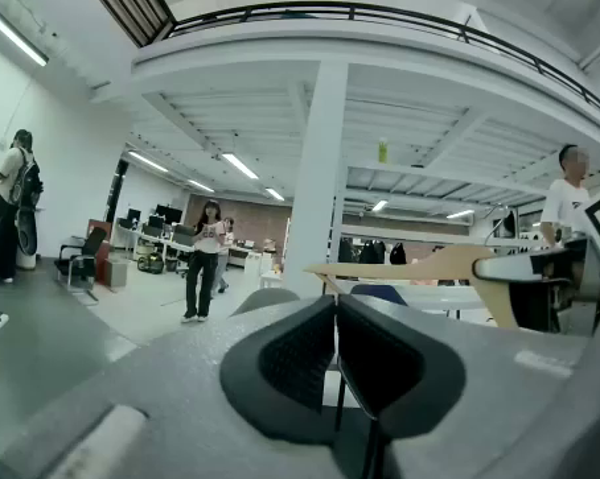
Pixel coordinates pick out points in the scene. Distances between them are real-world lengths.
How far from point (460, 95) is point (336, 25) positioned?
120.9 centimetres

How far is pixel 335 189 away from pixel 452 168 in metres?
3.230

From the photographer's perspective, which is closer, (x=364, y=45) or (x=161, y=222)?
(x=364, y=45)

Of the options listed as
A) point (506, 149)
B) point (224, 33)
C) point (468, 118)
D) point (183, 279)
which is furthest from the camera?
point (183, 279)

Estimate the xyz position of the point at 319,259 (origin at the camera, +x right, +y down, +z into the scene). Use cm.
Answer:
(10.0, 10.7, 107.3)

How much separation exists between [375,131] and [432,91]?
1.175m

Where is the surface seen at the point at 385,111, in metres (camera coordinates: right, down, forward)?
(0.949, -1.464, 1.835)

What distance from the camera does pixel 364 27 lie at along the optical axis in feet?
3.078

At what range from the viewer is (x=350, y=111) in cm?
197.1

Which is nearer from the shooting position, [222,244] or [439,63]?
[439,63]

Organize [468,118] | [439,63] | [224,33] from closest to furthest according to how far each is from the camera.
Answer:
[439,63]
[224,33]
[468,118]

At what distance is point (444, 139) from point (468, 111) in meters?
0.616

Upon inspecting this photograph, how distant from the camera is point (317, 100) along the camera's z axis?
1.103m

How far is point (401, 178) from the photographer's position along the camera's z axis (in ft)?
4.218

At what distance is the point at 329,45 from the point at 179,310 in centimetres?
379.2

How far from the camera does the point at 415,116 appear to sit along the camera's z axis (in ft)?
5.825

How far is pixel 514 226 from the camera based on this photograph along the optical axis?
1380 millimetres

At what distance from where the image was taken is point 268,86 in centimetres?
181.0

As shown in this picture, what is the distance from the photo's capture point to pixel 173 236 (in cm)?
469.1

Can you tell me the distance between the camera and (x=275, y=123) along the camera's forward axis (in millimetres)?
2580

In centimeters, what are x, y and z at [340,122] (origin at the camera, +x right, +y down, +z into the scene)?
(23.1, -72.4, 107.1)

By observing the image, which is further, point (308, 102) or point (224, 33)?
point (308, 102)

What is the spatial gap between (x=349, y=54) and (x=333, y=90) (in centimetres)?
41.1
